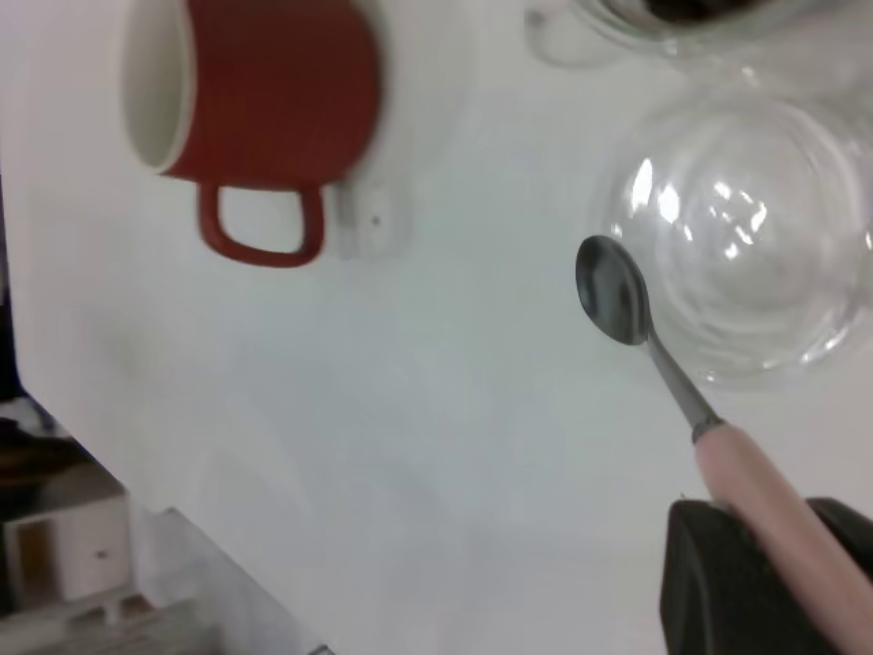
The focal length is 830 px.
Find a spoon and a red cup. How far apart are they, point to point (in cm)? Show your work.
Spoon: at (828, 586), depth ≈ 11.1 cm
Red cup: at (250, 94), depth ≈ 31.7 cm
Gap in the image plane ≈ 17.4 cm
Depth gap = 31.7 - 11.1 = 20.6 cm
Distance = √(gap in the image plane² + depth gap²) = √(17.4² + 20.6²) = 27.0 cm
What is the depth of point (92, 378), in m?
0.730
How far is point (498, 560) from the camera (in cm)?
33.7
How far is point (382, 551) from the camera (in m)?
0.405
